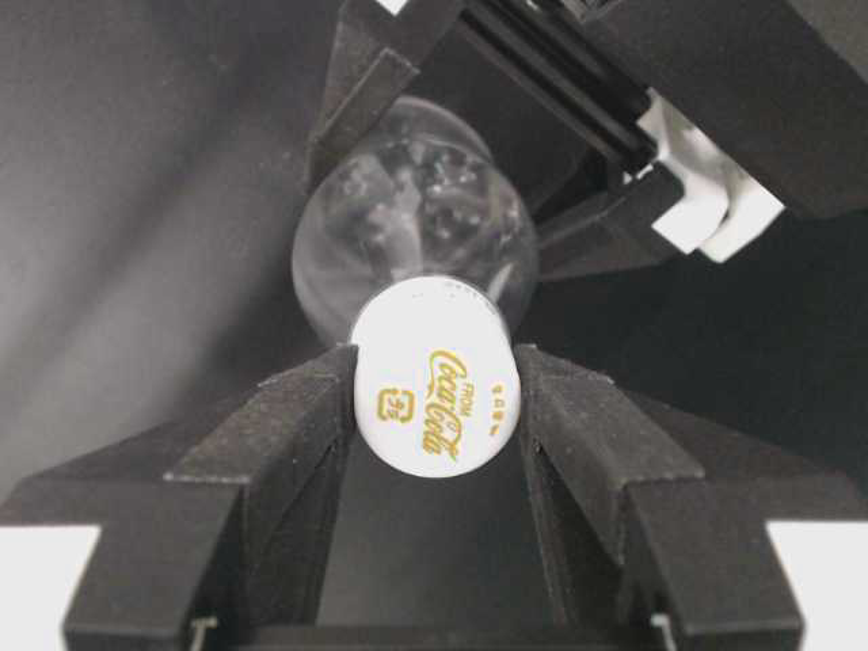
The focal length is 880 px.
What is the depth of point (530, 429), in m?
0.148
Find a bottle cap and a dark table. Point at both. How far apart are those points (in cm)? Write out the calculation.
Bottle cap: pixel (437, 376), depth ≈ 15.5 cm
Dark table: pixel (124, 204), depth ≈ 34.2 cm
Difference across the image ≈ 13.3 cm
Depth difference = 34.2 - 15.5 = 18.7 cm
Straight-line distance = sqrt(difference across the image^2 + depth difference^2) = sqrt(13.3^2 + 18.7^2) = 22.9 cm
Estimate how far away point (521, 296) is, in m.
0.228
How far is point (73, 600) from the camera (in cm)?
7.8
